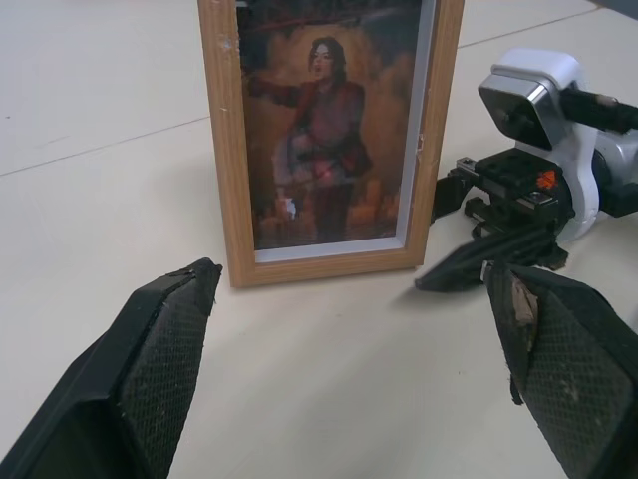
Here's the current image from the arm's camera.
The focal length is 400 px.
What's the as-the-crow-flies distance from point (532, 165) to point (577, 369)? Use cm. Roughly is fine. Format: JSON
=> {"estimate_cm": 19}
Ranking point (228, 118) and point (532, 165) by distance from the camera, which comes out farther? Format: JSON
=> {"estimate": "point (532, 165)"}
In this image, which is closer: point (591, 383) or point (608, 212)? Format: JSON
=> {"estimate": "point (591, 383)"}
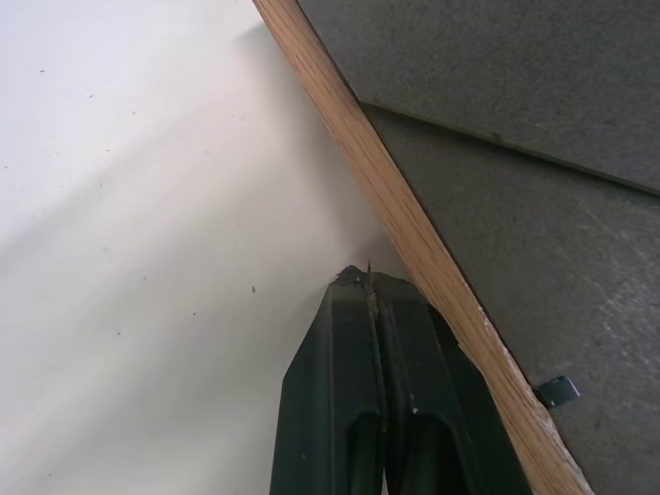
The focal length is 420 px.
What's the as-the-crow-flies distance from point (221, 233) to point (606, 35)? Use cm. Roughly is fine. Format: JSON
=> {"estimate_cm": 10}
In this image, which is closer: point (540, 174) or point (69, 278)? Format: JSON
=> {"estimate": "point (540, 174)"}
